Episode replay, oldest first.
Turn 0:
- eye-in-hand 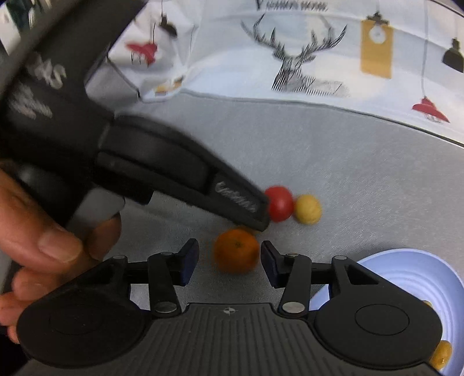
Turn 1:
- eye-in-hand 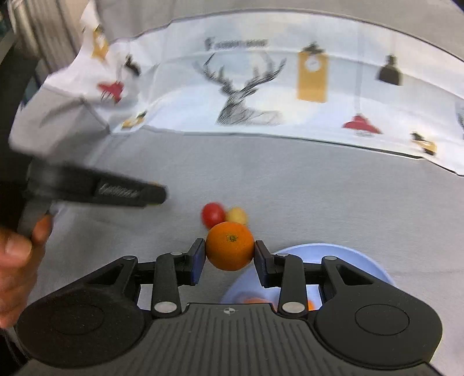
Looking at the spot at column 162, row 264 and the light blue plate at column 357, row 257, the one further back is the light blue plate at column 357, row 257.
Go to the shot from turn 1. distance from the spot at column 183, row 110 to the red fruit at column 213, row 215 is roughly two hundred seventy millimetres
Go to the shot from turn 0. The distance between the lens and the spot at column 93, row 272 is seventy-two millimetres.
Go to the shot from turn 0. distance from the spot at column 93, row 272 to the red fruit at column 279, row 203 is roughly one hundred fifty-seven millimetres
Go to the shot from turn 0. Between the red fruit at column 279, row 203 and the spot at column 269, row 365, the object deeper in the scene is the red fruit at column 279, row 203.
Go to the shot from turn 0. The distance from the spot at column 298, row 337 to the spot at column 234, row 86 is three hundred fifty-two millimetres.
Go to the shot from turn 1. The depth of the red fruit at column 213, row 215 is two hundred fifty-five millimetres.
